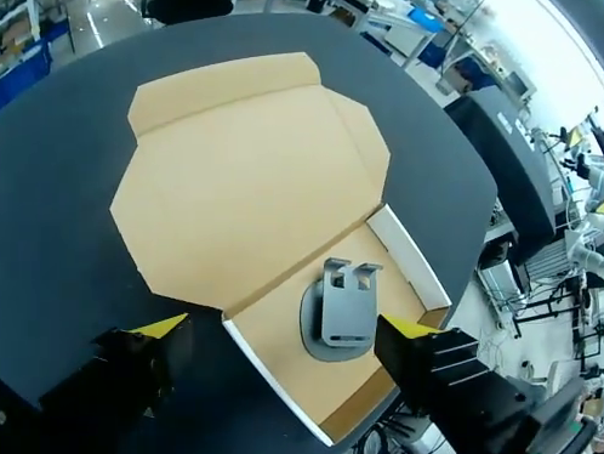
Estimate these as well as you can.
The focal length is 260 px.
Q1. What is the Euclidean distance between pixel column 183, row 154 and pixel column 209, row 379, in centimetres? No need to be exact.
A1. ~18 centimetres

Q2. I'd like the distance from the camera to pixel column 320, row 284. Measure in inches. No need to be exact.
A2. ~10 inches

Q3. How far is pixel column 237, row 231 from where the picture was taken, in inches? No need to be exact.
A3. ~7 inches

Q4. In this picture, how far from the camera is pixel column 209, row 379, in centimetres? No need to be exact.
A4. ~18 centimetres

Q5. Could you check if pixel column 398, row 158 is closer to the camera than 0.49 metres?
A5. yes

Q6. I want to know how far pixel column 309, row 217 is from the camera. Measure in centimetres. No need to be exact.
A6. ~22 centimetres

